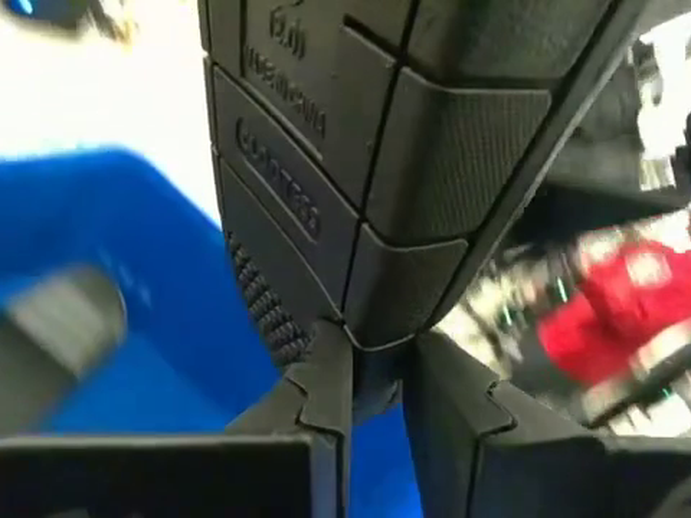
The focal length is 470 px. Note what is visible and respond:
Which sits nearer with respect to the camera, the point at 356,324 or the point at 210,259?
the point at 356,324

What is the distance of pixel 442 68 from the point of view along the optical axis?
0.063 m

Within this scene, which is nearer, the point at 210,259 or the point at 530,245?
the point at 530,245

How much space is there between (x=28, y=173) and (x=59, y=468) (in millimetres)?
480

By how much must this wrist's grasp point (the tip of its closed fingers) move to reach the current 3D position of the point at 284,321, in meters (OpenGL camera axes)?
(-0.027, 0.002, -0.026)

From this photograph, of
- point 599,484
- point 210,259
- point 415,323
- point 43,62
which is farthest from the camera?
point 43,62

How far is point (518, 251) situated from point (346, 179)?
5.37 inches

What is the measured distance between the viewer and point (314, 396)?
0.068 meters

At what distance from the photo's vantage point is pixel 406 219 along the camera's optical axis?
7.9cm

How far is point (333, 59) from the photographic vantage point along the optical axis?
77mm

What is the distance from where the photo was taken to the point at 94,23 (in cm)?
349.6

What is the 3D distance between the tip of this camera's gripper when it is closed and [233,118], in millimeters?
66

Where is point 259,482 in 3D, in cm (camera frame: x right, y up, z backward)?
(-0.7, -1.7, -3.6)

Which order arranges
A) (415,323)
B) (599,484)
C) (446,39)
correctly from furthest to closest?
1. (415,323)
2. (446,39)
3. (599,484)

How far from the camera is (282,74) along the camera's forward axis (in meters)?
0.091

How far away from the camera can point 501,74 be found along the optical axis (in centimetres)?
6.5

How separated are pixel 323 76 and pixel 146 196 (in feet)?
1.699

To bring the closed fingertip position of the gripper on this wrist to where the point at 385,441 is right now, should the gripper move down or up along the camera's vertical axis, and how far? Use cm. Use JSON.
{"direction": "down", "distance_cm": 20.5}

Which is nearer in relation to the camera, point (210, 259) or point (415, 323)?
point (415, 323)

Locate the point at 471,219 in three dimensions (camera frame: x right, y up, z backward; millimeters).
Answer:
(22, 7, -83)

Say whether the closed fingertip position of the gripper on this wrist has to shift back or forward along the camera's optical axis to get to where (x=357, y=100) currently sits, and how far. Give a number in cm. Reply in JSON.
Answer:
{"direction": "back", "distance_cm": 3.3}

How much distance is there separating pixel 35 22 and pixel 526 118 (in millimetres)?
3806

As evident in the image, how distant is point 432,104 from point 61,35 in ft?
12.602

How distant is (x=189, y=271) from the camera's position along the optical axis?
55.3 centimetres

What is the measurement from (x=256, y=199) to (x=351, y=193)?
0.139ft

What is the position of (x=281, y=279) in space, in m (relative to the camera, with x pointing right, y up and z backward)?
(-0.017, -0.006, -0.125)

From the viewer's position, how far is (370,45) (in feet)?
0.227
